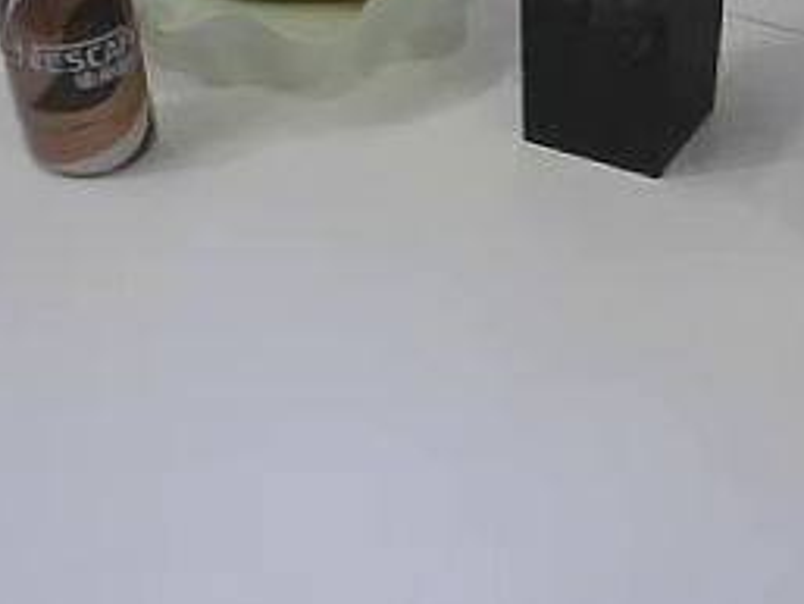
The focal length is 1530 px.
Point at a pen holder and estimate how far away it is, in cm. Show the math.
Pixel: (620, 29)
Edges: (522, 12), (721, 31)
Apparent size = sqrt((721 - 522)^2 + (31 - 12)^2) = 200 px
Real size: about 9.3 cm
Distance = focal length * real size / apparent size = 1530 * 9.3 / 200 = 71.1 cm
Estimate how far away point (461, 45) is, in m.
0.781
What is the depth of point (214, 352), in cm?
60.2
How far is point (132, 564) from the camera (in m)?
0.520
